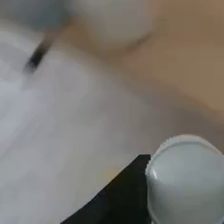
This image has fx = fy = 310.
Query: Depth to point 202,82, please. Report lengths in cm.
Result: 17.2 cm
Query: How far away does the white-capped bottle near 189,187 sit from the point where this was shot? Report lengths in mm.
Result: 84 mm
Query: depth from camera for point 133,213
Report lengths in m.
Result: 0.066 m
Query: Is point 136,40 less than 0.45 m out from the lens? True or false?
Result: True
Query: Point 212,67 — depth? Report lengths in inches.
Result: 6.8 in
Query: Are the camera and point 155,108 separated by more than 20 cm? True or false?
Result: True
